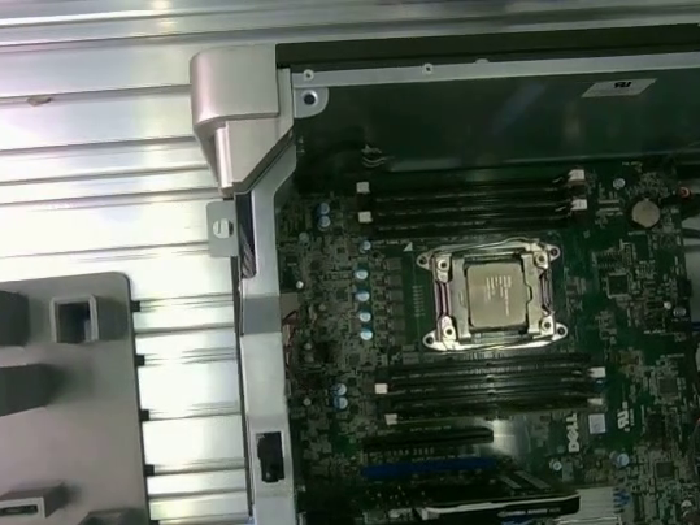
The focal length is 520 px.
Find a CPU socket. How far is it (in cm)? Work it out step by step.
Position in the image: (494, 293)
Edge pixels: (434, 300), (551, 290)
Size in pixels = sqrt((551 - 434)^2 + (300 - 290)^2) = 117 px
Real size ≈ 8.2 cm
Distance = focal length * real size / size in pixels = 520 * 8.2 / 117 = 36.4 cm
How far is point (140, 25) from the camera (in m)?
0.382
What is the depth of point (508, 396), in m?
0.356
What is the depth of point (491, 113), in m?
0.269
